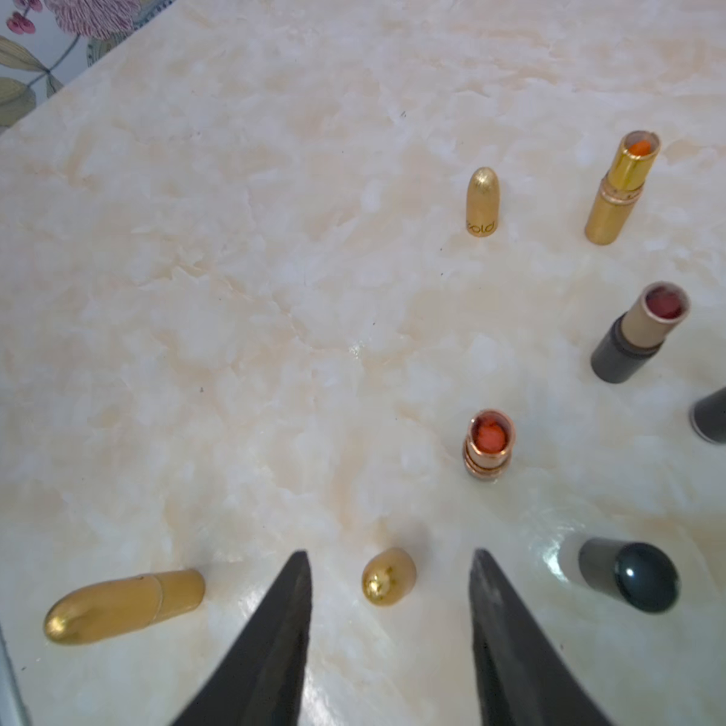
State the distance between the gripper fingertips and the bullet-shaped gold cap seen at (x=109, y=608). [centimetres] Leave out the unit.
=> 12.0
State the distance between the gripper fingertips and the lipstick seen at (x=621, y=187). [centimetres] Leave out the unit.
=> 19.2
